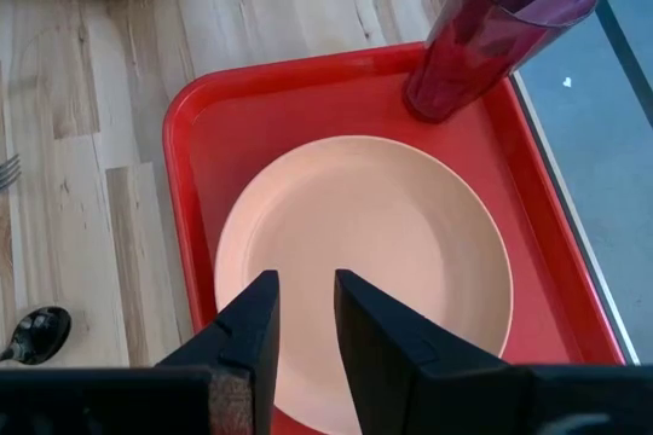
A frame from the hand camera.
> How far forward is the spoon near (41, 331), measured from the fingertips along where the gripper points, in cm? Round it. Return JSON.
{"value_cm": 16}
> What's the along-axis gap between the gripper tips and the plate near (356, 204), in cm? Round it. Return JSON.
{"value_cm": 26}
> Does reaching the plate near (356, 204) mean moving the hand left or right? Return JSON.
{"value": "right"}
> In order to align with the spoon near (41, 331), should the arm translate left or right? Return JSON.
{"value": "left"}
